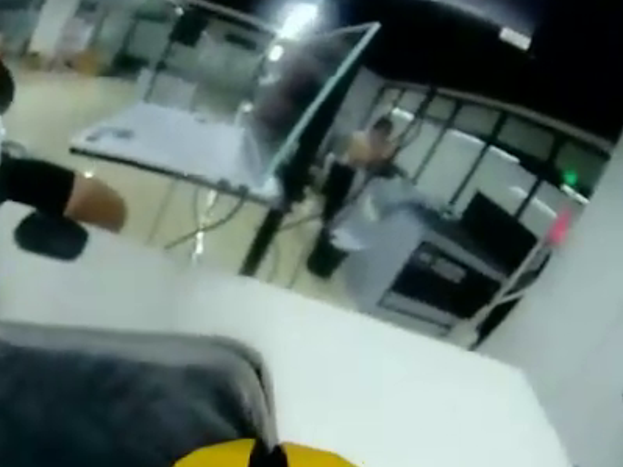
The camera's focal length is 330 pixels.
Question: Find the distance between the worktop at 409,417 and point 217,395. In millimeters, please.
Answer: Roughly 345 mm.

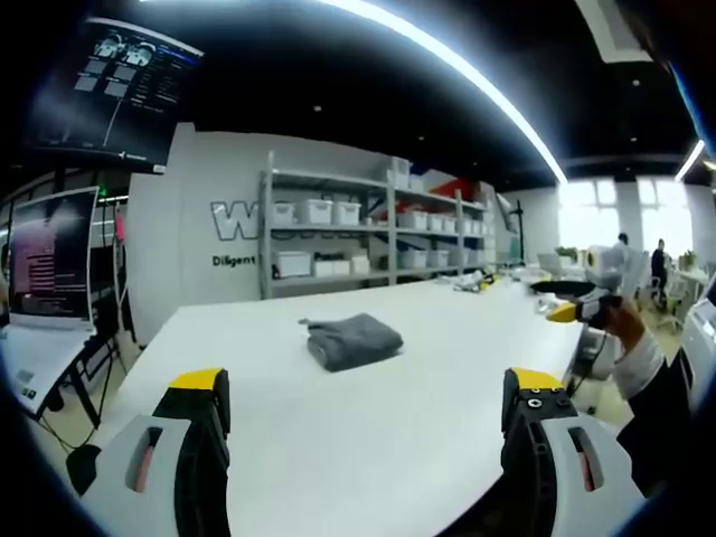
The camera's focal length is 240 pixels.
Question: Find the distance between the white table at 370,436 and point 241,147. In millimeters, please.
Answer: Roughly 3166 mm.

